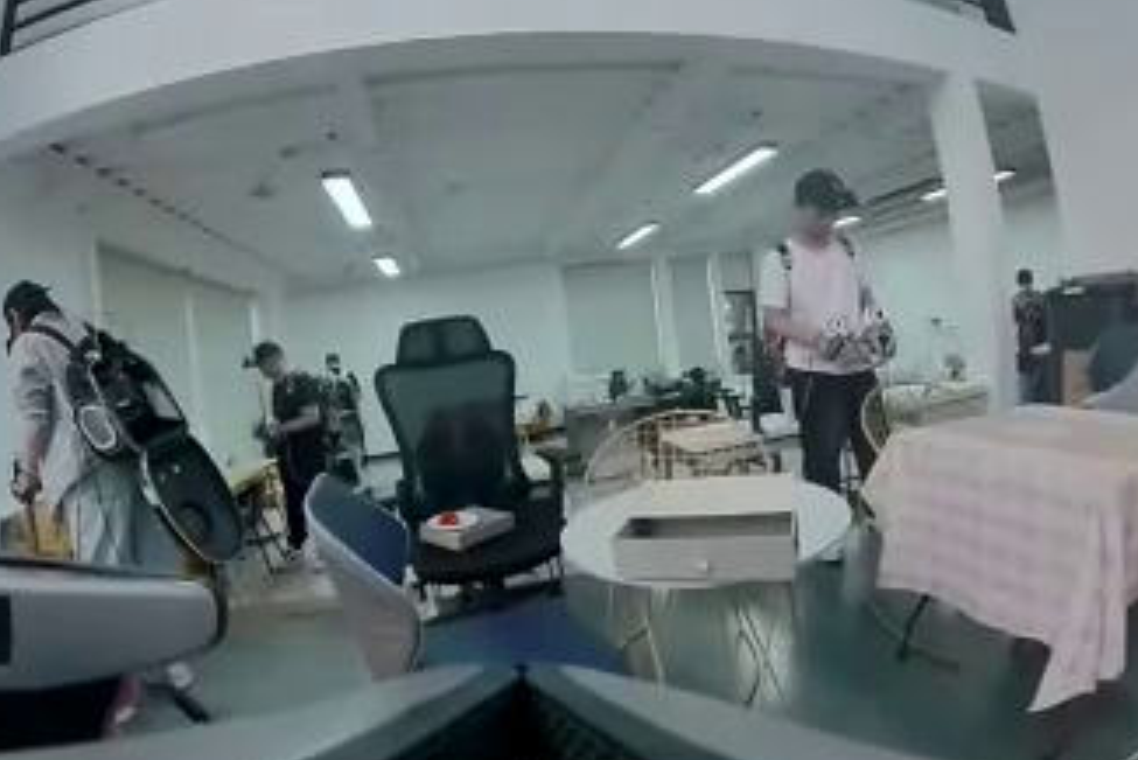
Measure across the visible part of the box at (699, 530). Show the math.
True size ~ 24.8 cm
Opposite edges: (618, 530), (793, 530)
Size in the image = 793 - 618 = 175 px
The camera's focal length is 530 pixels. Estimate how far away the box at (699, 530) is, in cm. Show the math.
Depth = focal length * true size / size in the image = 530 * 24.8 / 175 = 75.1 cm
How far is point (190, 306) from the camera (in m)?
4.671
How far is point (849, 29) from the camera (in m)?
2.179
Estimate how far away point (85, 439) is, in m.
1.466
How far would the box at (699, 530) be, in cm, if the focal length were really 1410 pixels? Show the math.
Depth = focal length * true size / size in the image = 1410 * 24.8 / 175 = 199.8 cm
